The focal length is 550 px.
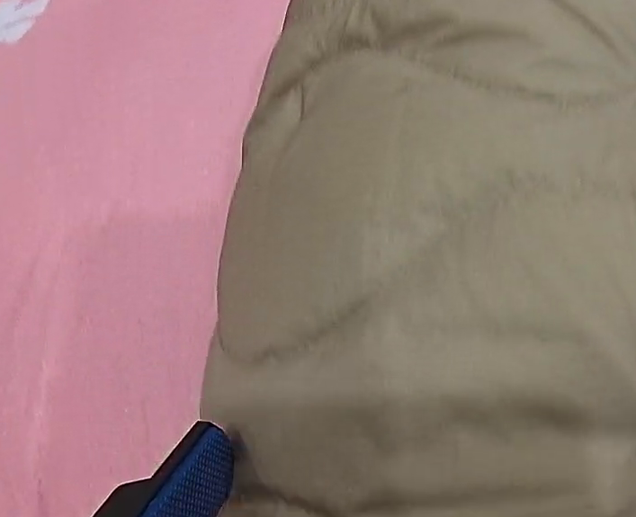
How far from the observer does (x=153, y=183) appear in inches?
11.11

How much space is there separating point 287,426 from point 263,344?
2.1cm

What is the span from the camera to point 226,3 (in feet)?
1.317

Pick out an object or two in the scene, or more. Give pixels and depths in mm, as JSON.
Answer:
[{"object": "pink blanket", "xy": [32, 179], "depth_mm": 308}, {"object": "tan quilted puffer jacket", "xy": [545, 233], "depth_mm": 106}]

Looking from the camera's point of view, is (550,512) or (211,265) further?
(211,265)

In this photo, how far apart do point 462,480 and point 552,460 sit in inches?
0.67

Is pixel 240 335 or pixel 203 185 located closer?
pixel 240 335

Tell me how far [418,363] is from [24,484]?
0.187 metres

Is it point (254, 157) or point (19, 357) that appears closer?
point (254, 157)

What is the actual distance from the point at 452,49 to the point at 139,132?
22.6 centimetres

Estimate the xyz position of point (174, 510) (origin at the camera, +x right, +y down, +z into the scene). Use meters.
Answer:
(-0.028, 0.044, 0.091)

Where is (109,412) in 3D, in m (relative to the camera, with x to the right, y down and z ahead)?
(-0.087, 0.060, 0.208)

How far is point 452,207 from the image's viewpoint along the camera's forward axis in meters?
0.114

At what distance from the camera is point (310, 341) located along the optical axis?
11.5 cm

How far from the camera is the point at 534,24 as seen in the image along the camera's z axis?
0.443 feet

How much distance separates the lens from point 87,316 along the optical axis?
0.780 ft

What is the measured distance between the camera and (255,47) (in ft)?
1.156

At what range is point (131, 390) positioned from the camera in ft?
0.695
